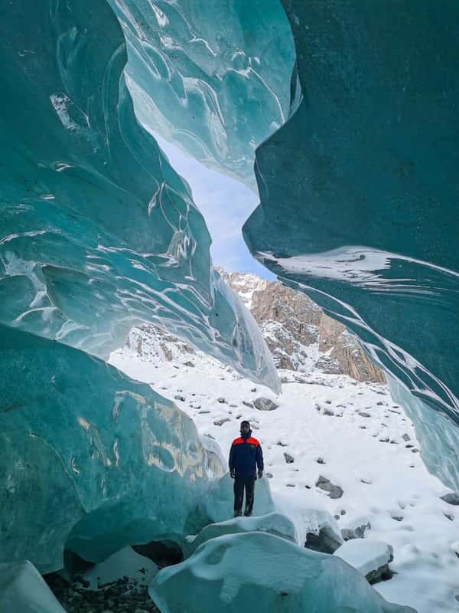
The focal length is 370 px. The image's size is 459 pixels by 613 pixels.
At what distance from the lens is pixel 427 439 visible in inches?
215

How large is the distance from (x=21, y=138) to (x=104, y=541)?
3304 mm

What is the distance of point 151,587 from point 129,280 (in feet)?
8.91

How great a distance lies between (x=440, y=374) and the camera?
106 inches

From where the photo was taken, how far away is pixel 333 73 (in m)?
1.79

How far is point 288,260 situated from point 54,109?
6.52ft

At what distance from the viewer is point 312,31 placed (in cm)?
168

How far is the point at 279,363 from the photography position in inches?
655

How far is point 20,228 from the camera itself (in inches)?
129

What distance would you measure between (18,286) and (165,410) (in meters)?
2.03

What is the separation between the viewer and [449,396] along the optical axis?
288 centimetres

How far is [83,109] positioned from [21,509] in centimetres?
277

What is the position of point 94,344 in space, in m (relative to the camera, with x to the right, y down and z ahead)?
(-2.22, 0.62, 6.03)

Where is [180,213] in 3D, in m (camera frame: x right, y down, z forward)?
(-0.47, -0.90, 3.56)

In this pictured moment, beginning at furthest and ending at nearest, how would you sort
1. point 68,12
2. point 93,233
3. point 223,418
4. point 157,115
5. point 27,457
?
point 223,418 → point 157,115 → point 93,233 → point 27,457 → point 68,12

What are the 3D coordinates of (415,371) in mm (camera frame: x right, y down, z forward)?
(1568, 546, 3098)

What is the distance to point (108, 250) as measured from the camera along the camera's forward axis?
3.52m

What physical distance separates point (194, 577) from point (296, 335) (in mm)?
17835

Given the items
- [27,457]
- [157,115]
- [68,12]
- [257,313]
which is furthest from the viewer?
[257,313]

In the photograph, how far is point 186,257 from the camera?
3756mm

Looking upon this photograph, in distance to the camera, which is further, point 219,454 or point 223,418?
point 223,418

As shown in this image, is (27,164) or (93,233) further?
(93,233)

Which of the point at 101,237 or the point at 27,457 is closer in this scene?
the point at 27,457
